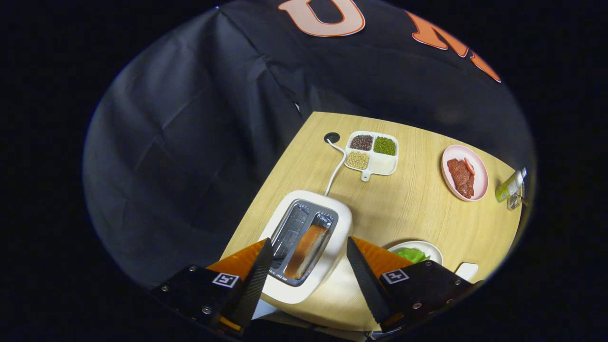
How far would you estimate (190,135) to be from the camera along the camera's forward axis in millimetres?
483

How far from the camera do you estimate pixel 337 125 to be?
557 mm

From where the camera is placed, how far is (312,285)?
16.7 centimetres

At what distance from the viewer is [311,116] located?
639mm

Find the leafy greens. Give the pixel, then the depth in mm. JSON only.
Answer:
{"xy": [412, 255], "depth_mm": 244}

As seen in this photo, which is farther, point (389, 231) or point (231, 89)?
point (231, 89)

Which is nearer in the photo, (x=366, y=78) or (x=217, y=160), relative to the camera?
(x=366, y=78)

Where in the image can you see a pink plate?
(464, 172)

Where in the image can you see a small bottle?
(510, 185)

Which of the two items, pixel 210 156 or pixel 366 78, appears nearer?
pixel 366 78

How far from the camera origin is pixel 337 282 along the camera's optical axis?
282 mm

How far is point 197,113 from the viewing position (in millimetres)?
480

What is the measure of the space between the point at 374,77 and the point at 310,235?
0.629 metres

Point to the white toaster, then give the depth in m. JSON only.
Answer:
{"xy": [332, 223], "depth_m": 0.212}

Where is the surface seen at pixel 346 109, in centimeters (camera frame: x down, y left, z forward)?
(-40.0, -19.4, 71.6)

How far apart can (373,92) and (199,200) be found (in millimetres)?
911

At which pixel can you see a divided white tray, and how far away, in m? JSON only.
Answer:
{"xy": [372, 153], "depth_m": 0.422}

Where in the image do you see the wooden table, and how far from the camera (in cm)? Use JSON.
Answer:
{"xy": [408, 204], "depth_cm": 33.2}

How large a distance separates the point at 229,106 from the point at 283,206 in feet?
2.222

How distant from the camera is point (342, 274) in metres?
0.292

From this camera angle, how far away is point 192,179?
0.527 meters

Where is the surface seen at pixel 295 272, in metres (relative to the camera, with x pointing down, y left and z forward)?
(0.148, 0.018, 0.172)

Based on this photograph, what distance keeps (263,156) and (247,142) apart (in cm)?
14.0
